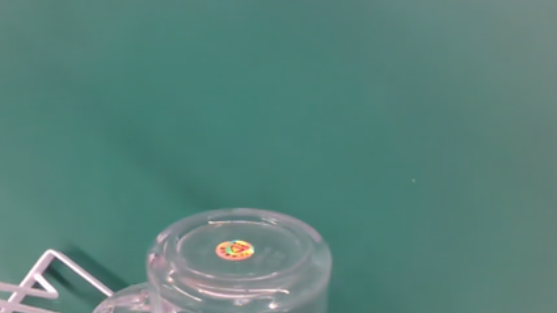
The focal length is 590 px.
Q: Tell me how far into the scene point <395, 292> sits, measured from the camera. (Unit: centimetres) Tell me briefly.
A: It's 41.8 centimetres away.
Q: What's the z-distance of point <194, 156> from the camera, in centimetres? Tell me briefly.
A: Point <194, 156> sits about 45.9 centimetres away.
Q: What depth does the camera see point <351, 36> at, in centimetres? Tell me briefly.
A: Around 47.7 centimetres.
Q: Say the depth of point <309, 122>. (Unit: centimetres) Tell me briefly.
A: Point <309, 122> sits about 45.9 centimetres away.
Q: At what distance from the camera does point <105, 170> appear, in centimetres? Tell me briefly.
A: 46.1 centimetres.
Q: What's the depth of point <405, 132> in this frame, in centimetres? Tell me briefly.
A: Its depth is about 45.1 centimetres.
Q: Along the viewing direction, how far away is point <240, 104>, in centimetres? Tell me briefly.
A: 46.8 centimetres, roughly.
